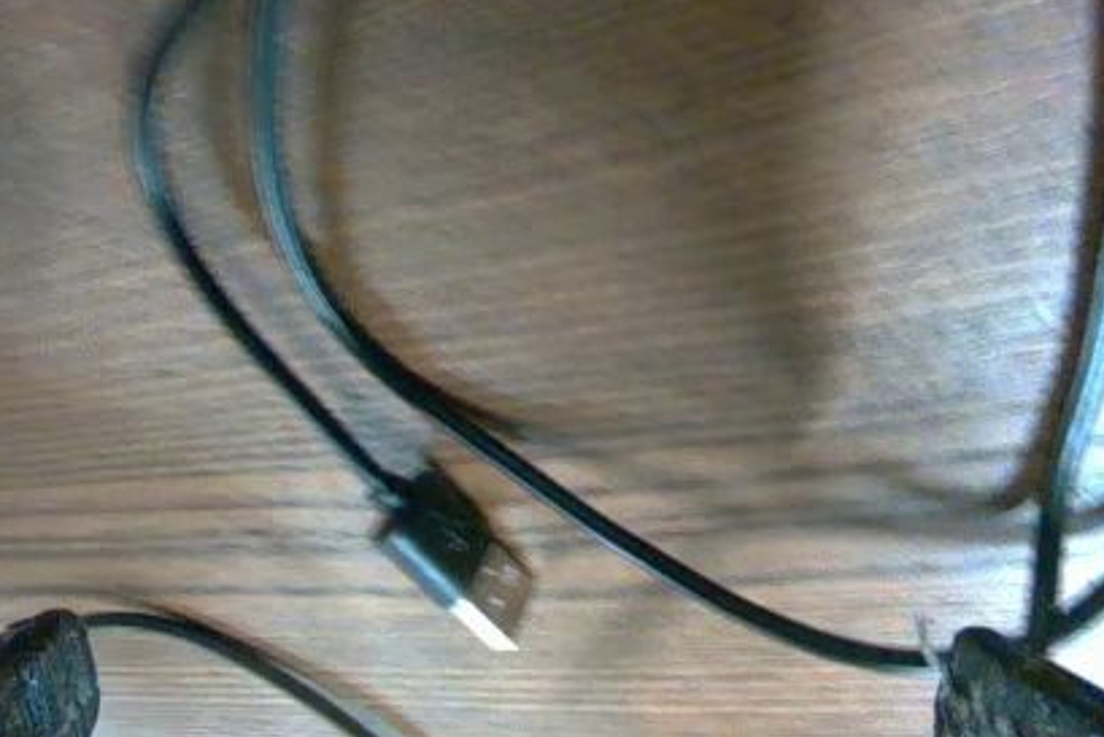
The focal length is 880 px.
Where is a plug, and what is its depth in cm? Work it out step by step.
Location: (438, 538)
Endpoints: (395, 492), (519, 616)
Size in pixels = sqrt((519 - 395)**2 + (616 - 492)**2) = 175 px
Actual size ~ 2.9 cm
Depth = focal length * actual size / size in pixels = 880 * 2.9 / 175 = 14.6 cm
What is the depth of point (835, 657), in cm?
13.3
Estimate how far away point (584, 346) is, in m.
0.12
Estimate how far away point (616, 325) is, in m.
0.12
